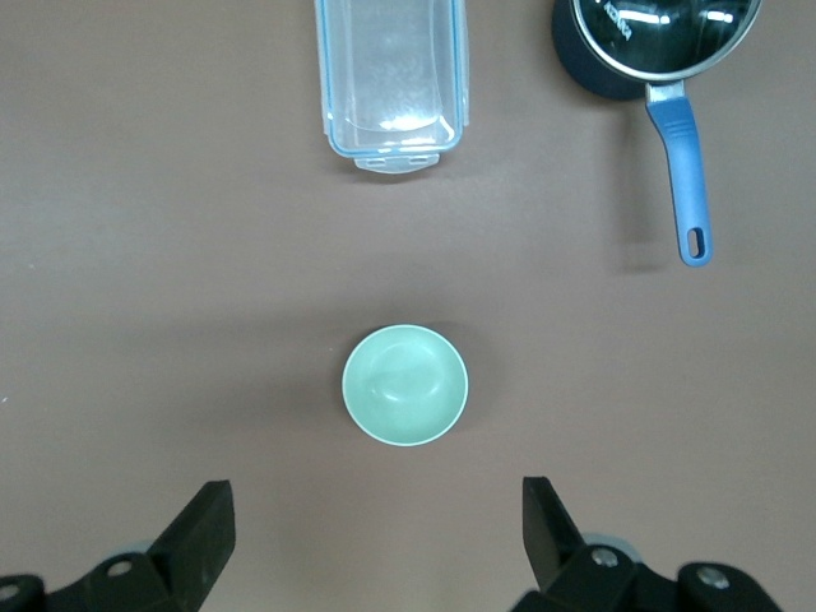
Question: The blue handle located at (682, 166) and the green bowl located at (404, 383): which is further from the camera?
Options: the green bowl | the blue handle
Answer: the green bowl

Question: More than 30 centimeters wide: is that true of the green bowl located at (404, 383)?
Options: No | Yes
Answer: No

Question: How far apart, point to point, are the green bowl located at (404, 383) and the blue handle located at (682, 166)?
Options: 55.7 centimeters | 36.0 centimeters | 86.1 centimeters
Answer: 36.0 centimeters

